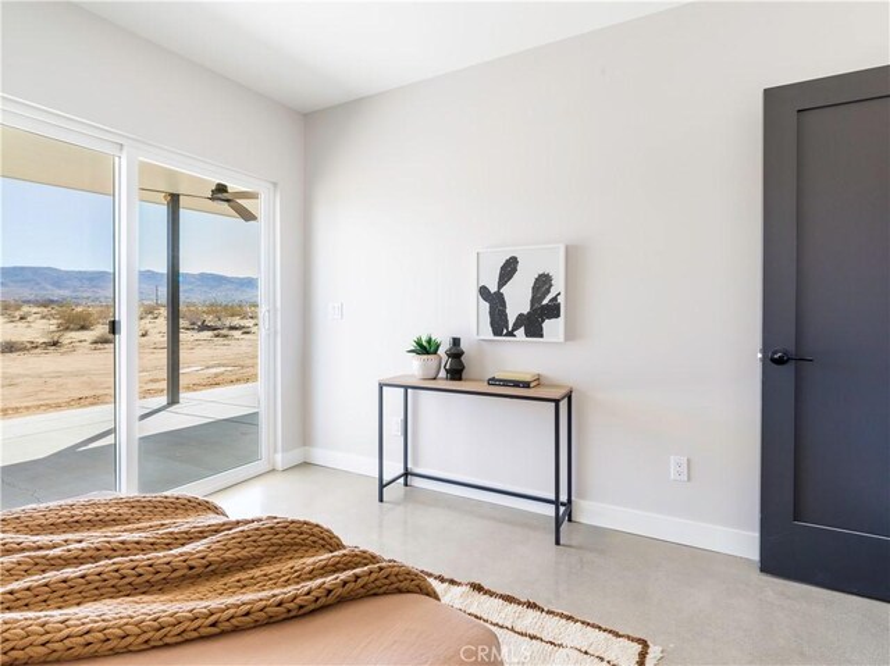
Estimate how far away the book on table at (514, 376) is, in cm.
251.6
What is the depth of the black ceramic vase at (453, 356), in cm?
273.6
